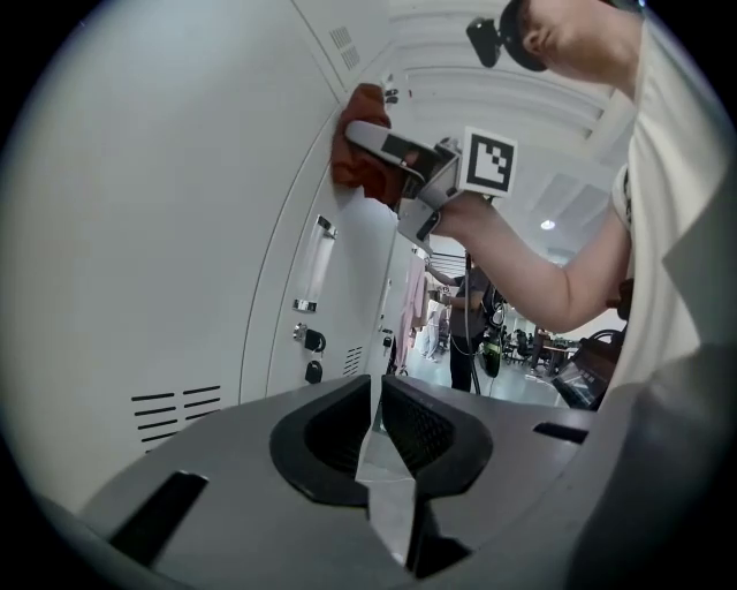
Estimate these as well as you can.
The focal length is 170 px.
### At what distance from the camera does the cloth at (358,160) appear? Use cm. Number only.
16.4

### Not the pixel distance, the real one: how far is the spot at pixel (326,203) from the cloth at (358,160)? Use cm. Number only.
6.0

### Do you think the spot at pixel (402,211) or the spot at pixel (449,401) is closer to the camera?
spot at pixel (449,401)

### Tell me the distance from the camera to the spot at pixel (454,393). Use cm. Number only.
7.7

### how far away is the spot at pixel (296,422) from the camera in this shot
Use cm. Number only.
5.5

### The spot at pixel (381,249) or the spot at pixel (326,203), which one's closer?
spot at pixel (326,203)

